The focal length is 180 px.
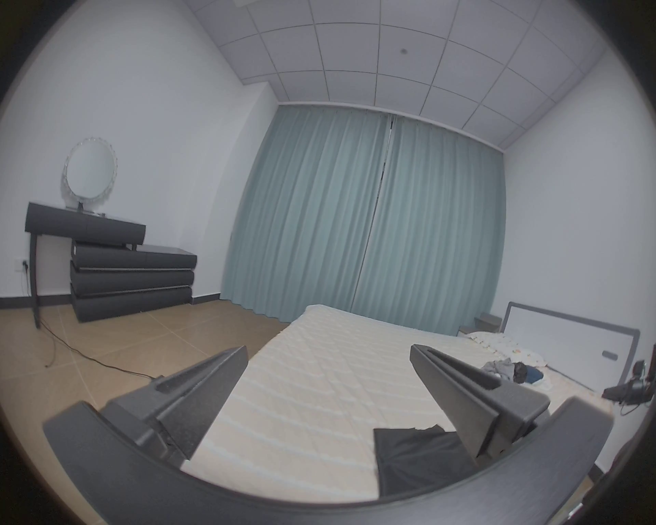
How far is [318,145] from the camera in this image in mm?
1952

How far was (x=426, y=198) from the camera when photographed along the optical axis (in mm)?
1755

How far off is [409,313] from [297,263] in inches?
52.64

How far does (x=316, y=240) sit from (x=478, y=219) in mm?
1922

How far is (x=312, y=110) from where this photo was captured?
1987mm

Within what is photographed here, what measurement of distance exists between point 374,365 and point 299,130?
2.619 meters

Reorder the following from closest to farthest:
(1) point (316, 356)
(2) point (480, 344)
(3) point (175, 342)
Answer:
1. (1) point (316, 356)
2. (3) point (175, 342)
3. (2) point (480, 344)

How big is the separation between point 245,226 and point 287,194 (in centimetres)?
64.6

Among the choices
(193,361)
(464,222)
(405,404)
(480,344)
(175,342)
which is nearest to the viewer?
(405,404)

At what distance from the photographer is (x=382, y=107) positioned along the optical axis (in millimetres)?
1769

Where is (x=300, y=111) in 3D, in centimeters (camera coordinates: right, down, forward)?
(-38.2, -213.2, 201.4)

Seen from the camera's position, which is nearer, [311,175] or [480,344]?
[480,344]

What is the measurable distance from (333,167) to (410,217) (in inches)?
41.10

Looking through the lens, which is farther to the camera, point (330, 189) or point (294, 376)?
point (330, 189)

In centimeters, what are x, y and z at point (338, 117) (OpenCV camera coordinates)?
(15.2, -192.3, 193.0)

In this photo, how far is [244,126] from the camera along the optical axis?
1.655 meters

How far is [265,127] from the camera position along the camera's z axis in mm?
2012

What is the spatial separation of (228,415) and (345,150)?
7.808 feet

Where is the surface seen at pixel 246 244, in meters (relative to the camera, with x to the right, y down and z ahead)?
(-0.978, -0.226, 2.034)

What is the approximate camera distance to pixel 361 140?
6.145 ft

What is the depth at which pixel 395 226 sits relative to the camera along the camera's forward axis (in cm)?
180.5

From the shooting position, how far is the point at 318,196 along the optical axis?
1.926 metres

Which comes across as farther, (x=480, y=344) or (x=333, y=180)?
(x=333, y=180)
